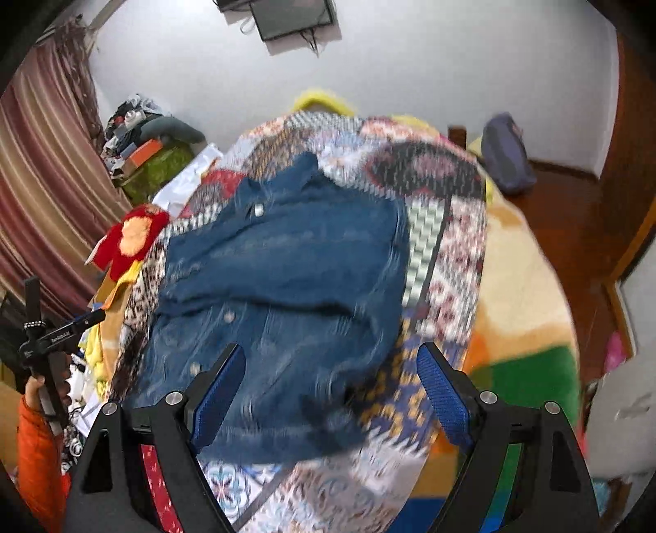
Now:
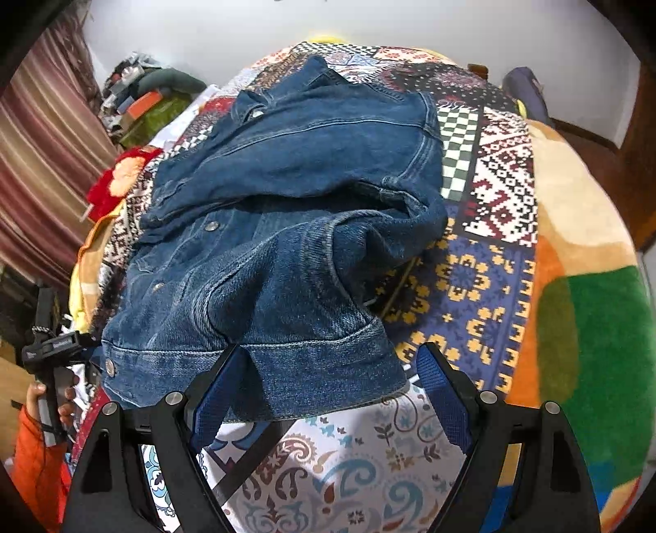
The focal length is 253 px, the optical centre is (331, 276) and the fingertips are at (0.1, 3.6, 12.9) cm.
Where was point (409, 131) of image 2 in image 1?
[380, 249]
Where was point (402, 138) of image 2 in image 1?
[374, 257]
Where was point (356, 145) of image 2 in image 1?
[338, 266]
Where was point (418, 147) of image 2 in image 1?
[386, 265]
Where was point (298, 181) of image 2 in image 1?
[295, 295]
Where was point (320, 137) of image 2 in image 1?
[310, 255]
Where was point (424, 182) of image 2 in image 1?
[387, 299]
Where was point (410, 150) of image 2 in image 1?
[379, 269]
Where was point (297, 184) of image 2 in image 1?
[294, 298]
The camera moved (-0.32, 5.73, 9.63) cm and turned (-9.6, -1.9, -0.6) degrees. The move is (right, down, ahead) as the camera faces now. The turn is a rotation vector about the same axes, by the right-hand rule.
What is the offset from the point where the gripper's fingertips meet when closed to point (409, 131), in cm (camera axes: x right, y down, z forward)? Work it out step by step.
In image 1: (380, 249)
Lens distortion: too large to triangulate
Depth by eye ≈ 22.2 cm
Right of the camera ≈ 8.1 cm
Down from the camera ≈ -15.0 cm
Offset = (right, down, depth) − fingertips = (8.1, -15.0, 22.2) − (0.1, 3.6, 12.9) = (8.0, -18.6, 9.3) cm
Would closing now pinch that exact spot? no
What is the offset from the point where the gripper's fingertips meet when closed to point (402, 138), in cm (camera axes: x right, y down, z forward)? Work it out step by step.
In image 1: (374, 257)
Lens distortion: too large to triangulate
Depth by eye ≈ 21.7 cm
Right of the camera ≈ 7.0 cm
Down from the camera ≈ -13.7 cm
Offset = (right, down, depth) − fingertips = (7.0, -13.7, 21.7) − (0.1, 3.6, 12.9) = (6.9, -17.3, 8.8) cm
Would closing now pinch that exact spot? no
